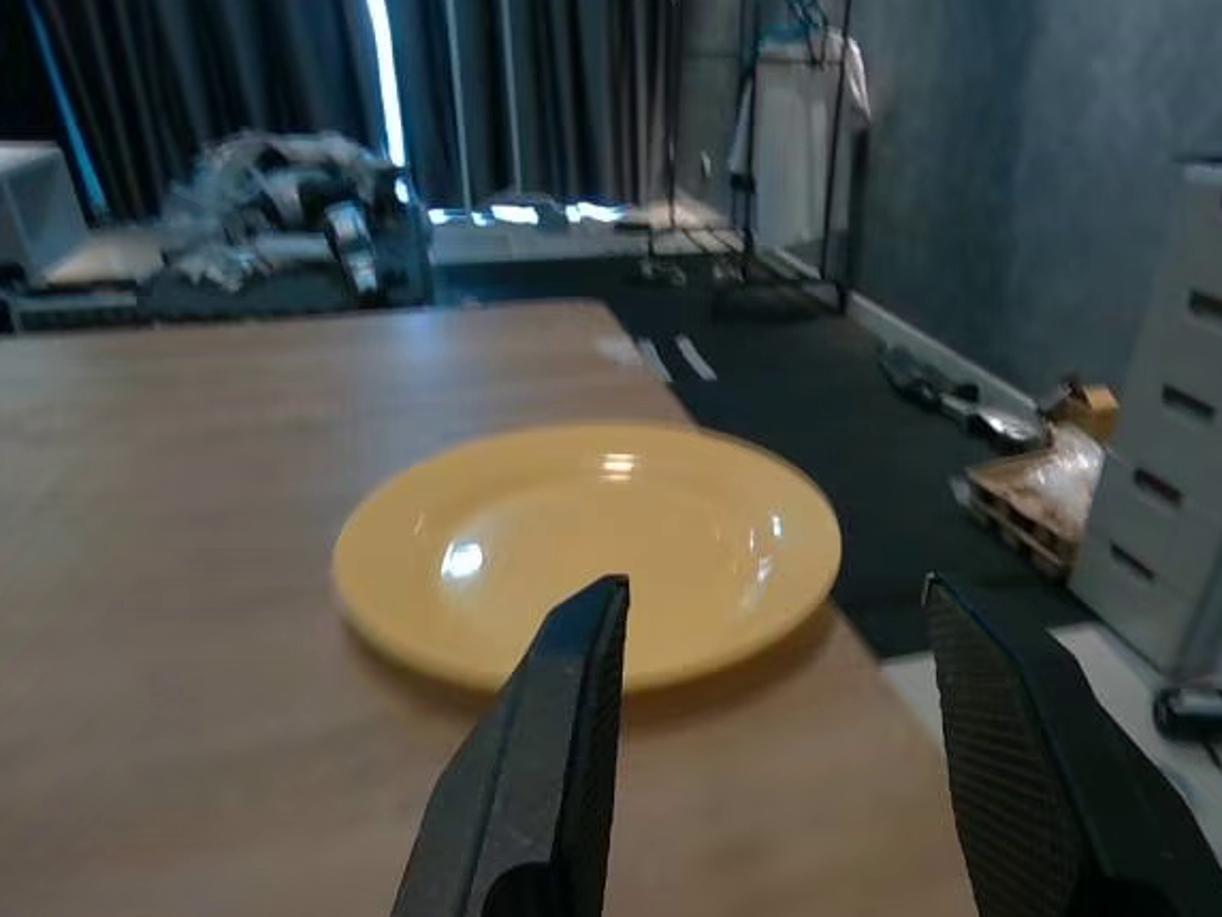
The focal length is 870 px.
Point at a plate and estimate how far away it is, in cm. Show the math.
Location: (587, 549)
Endpoints: (333, 558), (841, 558)
Apparent size = 841 - 333 = 508 px
True size ≈ 21.4 cm
Depth = focal length * true size / apparent size = 870 * 21.4 / 508 = 36.6 cm
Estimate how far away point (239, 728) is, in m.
0.300
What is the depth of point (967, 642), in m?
0.087
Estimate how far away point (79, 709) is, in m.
0.307
